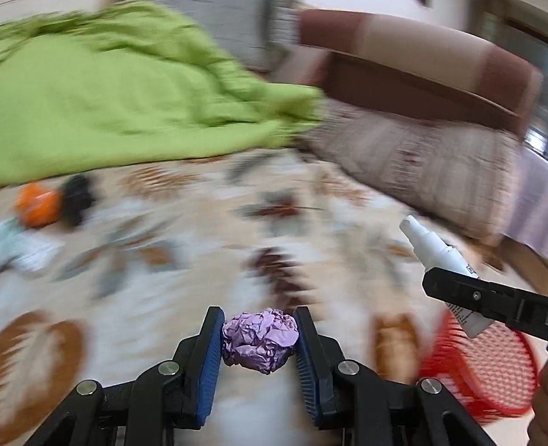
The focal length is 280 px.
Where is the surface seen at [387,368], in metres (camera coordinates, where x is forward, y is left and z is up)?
(0.238, -0.118, -0.145)

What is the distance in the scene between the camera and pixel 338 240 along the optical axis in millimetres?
405

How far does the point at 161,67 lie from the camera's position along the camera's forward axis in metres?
0.610

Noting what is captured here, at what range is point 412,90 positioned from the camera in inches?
28.88

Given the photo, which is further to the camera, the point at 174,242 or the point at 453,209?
the point at 453,209

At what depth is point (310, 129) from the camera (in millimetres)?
748

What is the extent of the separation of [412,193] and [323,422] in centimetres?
60.6

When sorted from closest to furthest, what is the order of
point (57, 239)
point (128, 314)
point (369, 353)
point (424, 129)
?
point (128, 314), point (369, 353), point (57, 239), point (424, 129)

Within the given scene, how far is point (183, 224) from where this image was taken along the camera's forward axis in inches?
13.91

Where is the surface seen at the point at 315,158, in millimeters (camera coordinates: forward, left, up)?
(702, -107, 166)

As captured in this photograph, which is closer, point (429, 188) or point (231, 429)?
point (231, 429)

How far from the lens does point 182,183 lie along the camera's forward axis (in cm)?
43.2

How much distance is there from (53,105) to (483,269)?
3.354 ft

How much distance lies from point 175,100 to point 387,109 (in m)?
0.664

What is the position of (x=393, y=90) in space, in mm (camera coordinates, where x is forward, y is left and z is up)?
(787, -398, 444)

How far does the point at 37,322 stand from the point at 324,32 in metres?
1.161

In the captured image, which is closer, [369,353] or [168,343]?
[168,343]

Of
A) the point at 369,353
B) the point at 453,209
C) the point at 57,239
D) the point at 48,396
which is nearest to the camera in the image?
the point at 48,396

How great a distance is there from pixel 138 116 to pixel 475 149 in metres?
0.804

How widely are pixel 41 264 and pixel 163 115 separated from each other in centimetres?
48.0

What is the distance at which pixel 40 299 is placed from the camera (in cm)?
20.3

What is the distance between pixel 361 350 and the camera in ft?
0.809

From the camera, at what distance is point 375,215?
1.670ft
